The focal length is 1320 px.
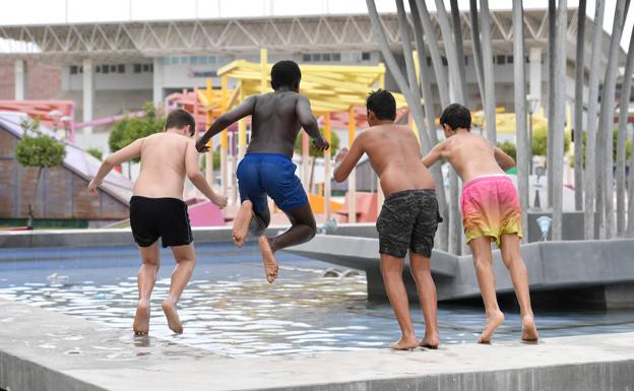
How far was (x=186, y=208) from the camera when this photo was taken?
8328mm

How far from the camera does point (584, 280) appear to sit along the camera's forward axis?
10648mm

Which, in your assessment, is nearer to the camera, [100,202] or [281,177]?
[281,177]

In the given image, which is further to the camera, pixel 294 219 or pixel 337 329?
pixel 337 329

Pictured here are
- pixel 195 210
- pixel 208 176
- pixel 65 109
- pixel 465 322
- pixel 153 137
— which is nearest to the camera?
pixel 153 137

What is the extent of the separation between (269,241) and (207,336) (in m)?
1.71

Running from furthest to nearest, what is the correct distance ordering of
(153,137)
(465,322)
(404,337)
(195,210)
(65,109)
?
1. (65,109)
2. (195,210)
3. (465,322)
4. (153,137)
5. (404,337)

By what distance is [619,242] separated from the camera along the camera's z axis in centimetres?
1084

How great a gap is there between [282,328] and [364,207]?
20.1 metres

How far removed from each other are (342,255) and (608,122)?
9.23 feet

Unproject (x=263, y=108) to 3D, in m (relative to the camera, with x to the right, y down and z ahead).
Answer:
(-0.30, -0.48, 7.34)

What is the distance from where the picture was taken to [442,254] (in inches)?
434

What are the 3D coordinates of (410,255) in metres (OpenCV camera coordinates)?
(0.51, 0.32, 7.16)

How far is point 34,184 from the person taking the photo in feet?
97.8

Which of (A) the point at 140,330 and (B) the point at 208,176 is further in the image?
(B) the point at 208,176

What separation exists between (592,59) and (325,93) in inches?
653

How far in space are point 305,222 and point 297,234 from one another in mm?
91

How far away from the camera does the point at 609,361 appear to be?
6090mm

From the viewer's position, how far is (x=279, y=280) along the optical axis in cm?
1497

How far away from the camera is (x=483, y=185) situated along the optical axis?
775 centimetres

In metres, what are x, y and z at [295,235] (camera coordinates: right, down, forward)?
(-0.12, 0.22, 7.38)

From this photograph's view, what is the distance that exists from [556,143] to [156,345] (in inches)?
196

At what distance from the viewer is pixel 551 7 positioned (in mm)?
12570
